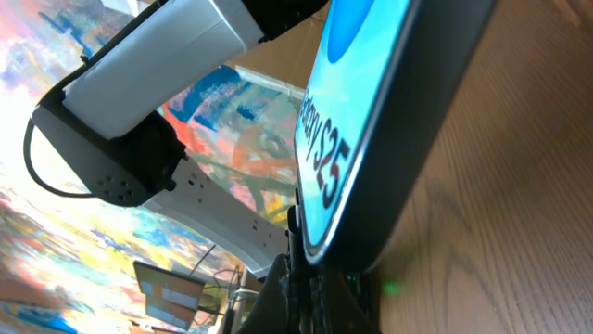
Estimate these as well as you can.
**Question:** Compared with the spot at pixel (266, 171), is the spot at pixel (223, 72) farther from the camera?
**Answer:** No.

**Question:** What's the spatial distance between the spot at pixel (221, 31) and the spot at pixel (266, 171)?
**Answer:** They're about 0.989 m apart.

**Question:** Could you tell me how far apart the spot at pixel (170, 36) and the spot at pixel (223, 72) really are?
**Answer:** I'd say 0.716 m.

